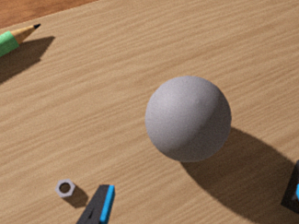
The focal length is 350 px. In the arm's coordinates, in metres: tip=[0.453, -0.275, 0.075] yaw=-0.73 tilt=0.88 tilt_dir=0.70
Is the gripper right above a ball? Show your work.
Ball: pixel (188, 119)
Spot straight below the gripper: (167, 221)
Error right in the picture ≈ 0.005 m
Error up in the picture ≈ 0.060 m
Picture right, in the arm's axes = (cos(yaw), sin(yaw)) = (cos(-0.73), sin(-0.73)) = (0.745, -0.667)
Picture up, in the arm's axes = (-sin(yaw), cos(yaw)) = (0.667, 0.745)
Move = error right * picture right + error up * picture up = 0.005 * (0.745, -0.667) + 0.060 * (0.667, 0.745) = (0.044, 0.041) m
Goal = tip + move = (0.453, -0.275) + (0.044, 0.041) = (0.497, -0.234) m
Length of the move = sqrt(0.044^2 + 0.041^2) = 0.060 m
Lined up (within 0.02 m)? 0.060 >= 0.02, so no
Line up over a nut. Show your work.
Nut: pixel (61, 184)
Spot straight below the gripper: (167, 221)
Error right in the picture ≈ -0.082 m
Error up in the picture ≈ 0.026 m
Picture right, in the arm's axes = (cos(yaw), sin(yaw)) = (cos(-0.73), sin(-0.73)) = (0.745, -0.667)
Picture up, in the arm's axes = (-sin(yaw), cos(yaw)) = (0.667, 0.745)
Move = error right * picture right + error up * picture up = -0.082 * (0.745, -0.667) + 0.026 * (0.667, 0.745) = (-0.044, 0.074) m
Goal = tip + move = (0.453, -0.275) + (-0.044, 0.074) = (0.409, -0.201) m
Length of the move = sqrt((-0.044)^2 + 0.074^2) = 0.086 m
Lined up before moving (within 0.02 m)? 0.086 >= 0.02, so no
